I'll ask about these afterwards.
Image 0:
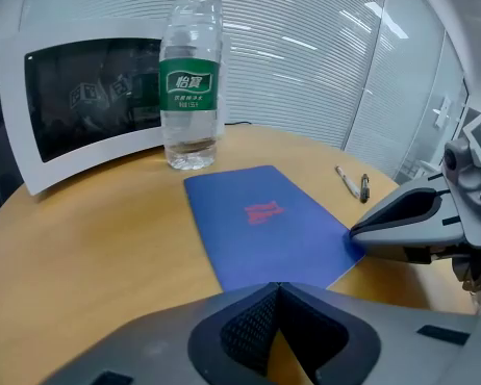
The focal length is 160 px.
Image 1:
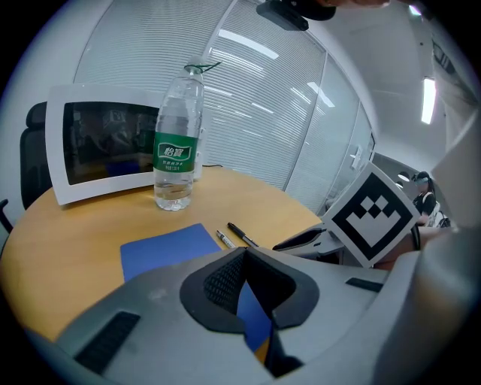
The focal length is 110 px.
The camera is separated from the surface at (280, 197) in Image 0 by 20.5 cm.
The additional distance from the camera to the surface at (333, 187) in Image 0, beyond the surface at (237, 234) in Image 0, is 10.0 cm.
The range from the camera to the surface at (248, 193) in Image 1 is 45.1 cm.
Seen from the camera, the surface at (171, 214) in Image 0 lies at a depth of 16.9 cm.
